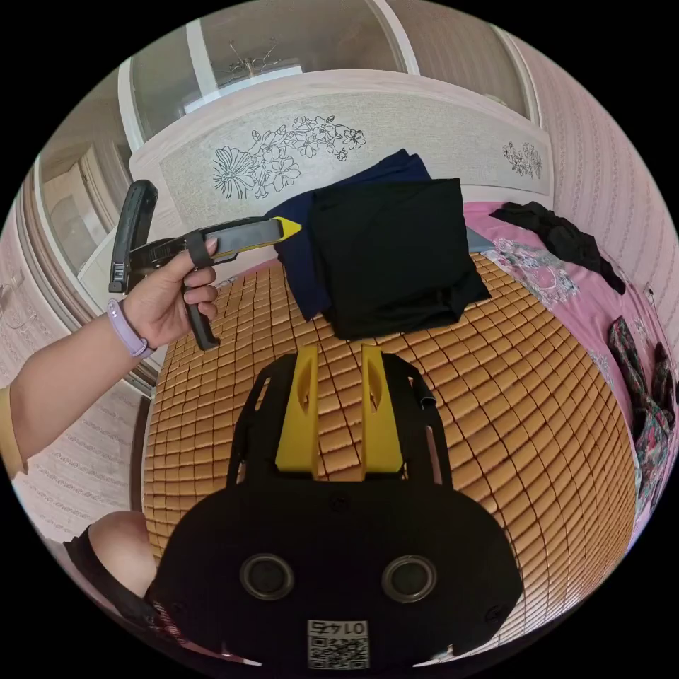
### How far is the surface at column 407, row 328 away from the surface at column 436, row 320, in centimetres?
About 5.6 centimetres.

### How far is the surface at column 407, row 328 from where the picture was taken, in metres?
0.328 metres or so.

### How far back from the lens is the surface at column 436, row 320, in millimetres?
Estimated at 324 millimetres.

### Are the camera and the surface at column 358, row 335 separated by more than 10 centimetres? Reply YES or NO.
YES

